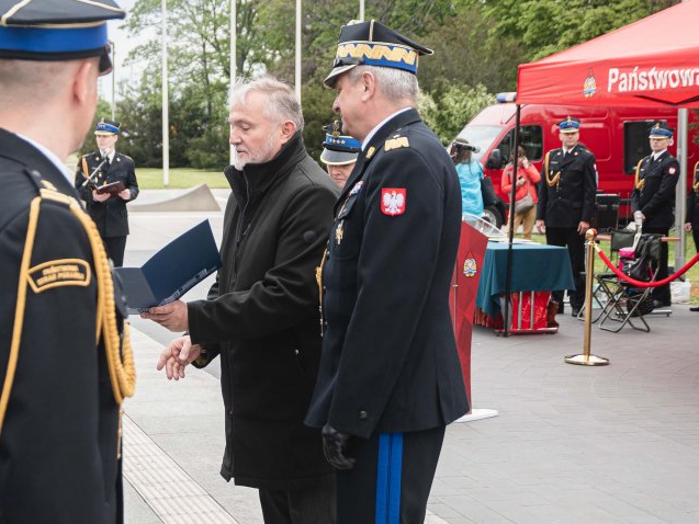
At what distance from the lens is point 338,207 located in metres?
3.57

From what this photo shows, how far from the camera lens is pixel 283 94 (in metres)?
3.94

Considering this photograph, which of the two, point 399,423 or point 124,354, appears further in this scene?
point 399,423

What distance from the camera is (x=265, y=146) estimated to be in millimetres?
3876

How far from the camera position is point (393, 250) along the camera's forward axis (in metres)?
3.12

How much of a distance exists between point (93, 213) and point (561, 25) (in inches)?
1205

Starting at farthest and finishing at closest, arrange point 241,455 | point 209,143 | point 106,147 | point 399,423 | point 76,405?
point 209,143
point 106,147
point 241,455
point 399,423
point 76,405

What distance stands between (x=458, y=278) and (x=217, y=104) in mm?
58466

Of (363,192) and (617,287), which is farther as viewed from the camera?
(617,287)

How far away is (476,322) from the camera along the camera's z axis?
1175cm

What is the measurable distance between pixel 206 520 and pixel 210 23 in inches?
2504

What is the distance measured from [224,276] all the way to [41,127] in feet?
7.12

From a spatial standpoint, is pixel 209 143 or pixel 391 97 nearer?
pixel 391 97

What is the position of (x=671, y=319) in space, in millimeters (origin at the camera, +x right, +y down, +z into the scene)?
(3750, 672, 12600)

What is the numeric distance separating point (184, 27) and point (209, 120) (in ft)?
24.6

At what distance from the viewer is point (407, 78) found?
11.7ft

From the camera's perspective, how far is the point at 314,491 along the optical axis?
12.5ft

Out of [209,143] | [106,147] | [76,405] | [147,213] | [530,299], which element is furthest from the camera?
[209,143]

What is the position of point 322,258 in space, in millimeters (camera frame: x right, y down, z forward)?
(-98, -14, 3796)

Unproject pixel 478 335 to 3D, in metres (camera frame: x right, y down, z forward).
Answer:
(1.35, 0.78, 11.21)

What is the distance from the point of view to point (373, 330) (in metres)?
3.11

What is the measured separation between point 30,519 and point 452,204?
1853 millimetres

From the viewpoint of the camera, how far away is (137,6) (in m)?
68.2
